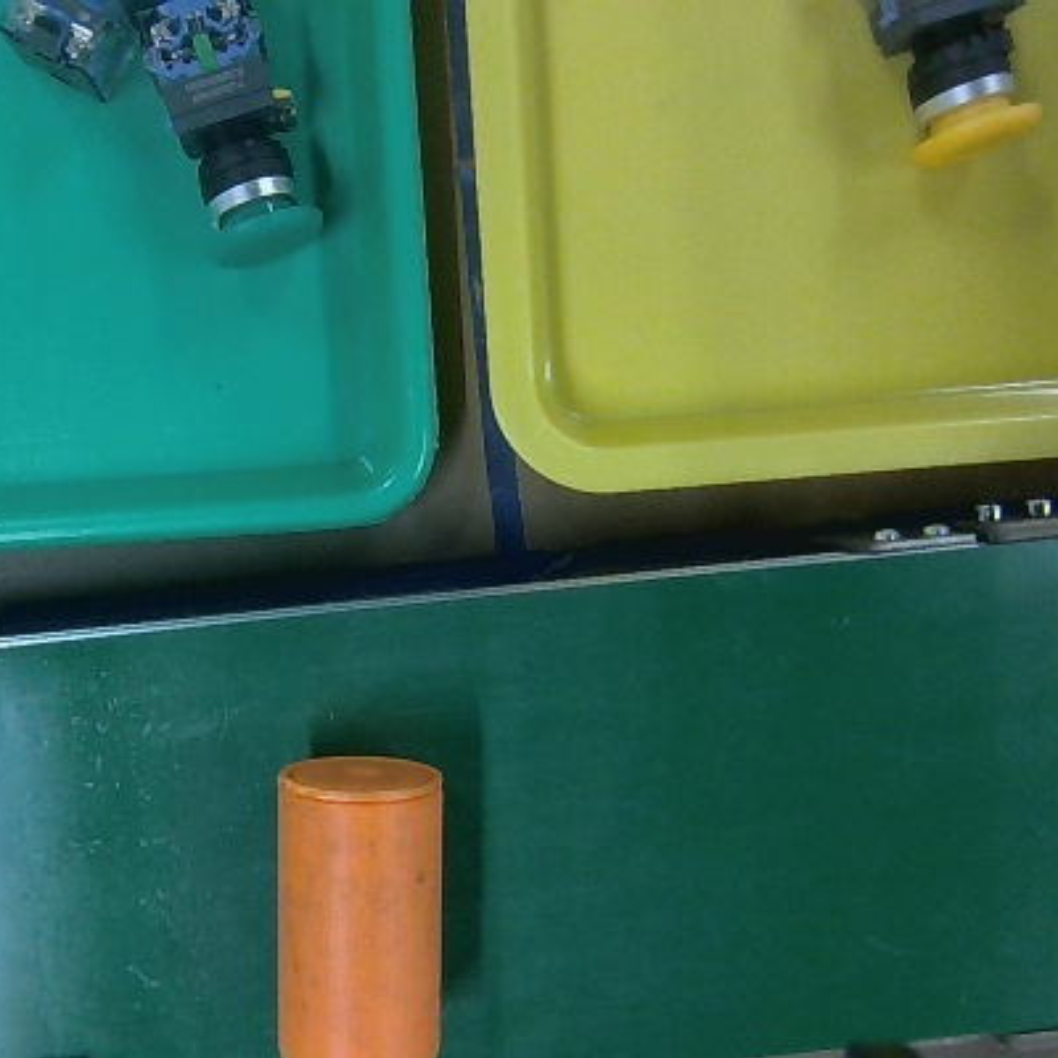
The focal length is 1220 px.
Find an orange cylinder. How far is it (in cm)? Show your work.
Pixel: (355, 818)
Endpoints: (279, 920), (440, 920)
Apparent size = 440 - 279 = 161 px
True size ~ 4.5 cm
Depth = focal length * true size / apparent size = 1220 * 4.5 / 161 = 34.1 cm
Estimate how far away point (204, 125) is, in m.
0.368
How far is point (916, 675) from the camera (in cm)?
35.8
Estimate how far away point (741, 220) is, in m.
0.403
